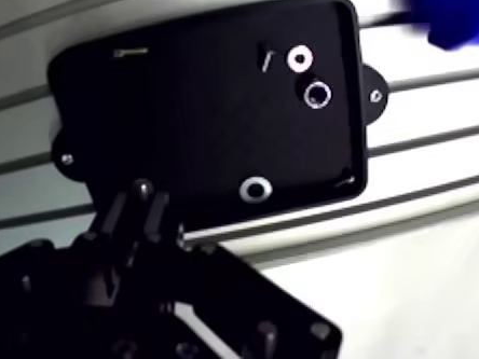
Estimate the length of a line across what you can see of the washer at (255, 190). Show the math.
Actual span ~ 2.4 cm
Endpoints: (240, 190), (272, 190)
Apparent span = 272 - 240 = 32 px
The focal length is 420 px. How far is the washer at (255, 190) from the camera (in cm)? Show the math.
Depth = focal length * actual span / apparent span = 420 * 2.4 / 32 = 31.5 cm
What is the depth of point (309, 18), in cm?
25.0
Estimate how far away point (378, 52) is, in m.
0.265
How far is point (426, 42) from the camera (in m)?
0.262
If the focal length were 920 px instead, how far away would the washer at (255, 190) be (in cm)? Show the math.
Depth = focal length * actual span / apparent span = 920 * 2.4 / 32 = 69.0 cm
